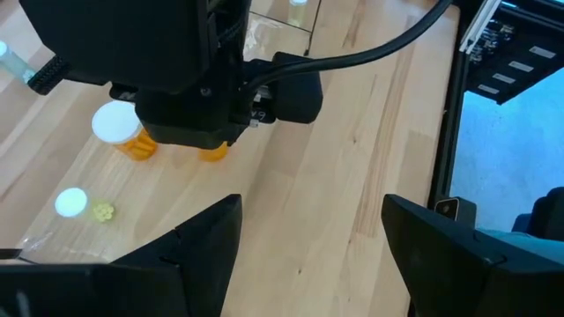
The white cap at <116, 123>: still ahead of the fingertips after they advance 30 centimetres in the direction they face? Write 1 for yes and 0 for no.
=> 0
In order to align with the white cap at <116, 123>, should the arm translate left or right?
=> Left
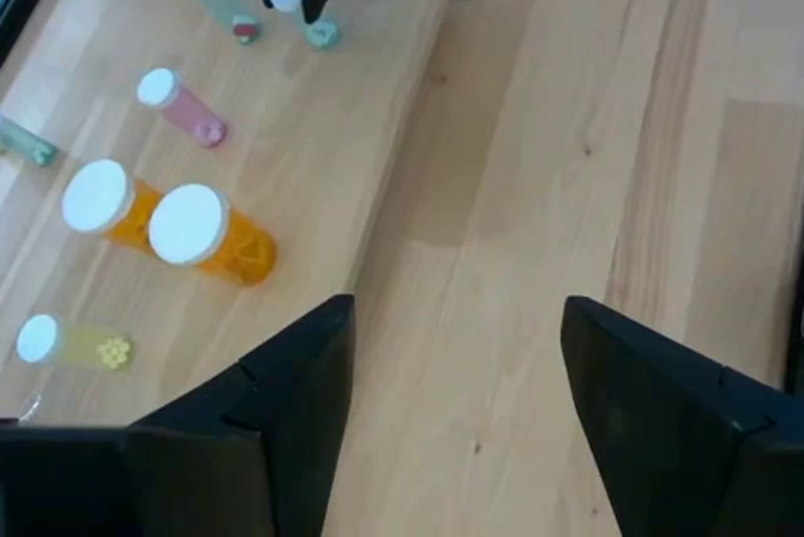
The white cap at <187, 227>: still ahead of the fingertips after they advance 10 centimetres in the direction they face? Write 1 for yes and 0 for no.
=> 1
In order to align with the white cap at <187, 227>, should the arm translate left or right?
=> Left
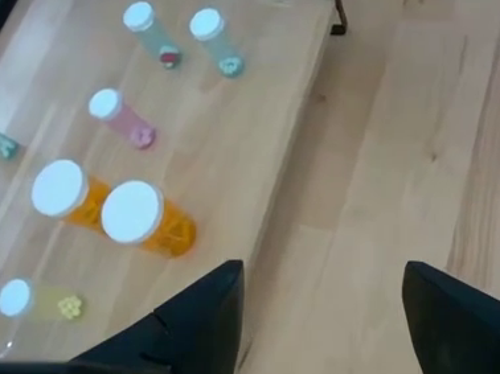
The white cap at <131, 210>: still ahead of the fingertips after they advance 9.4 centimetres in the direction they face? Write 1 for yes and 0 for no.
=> 1
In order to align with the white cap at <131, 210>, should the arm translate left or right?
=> Left
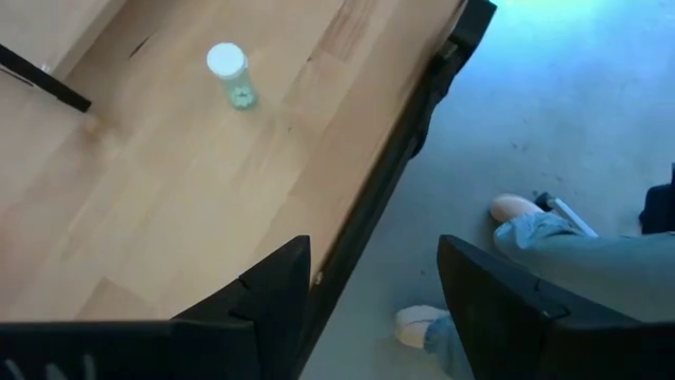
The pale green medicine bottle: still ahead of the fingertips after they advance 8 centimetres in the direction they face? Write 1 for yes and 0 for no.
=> 1
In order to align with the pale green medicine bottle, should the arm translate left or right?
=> Left
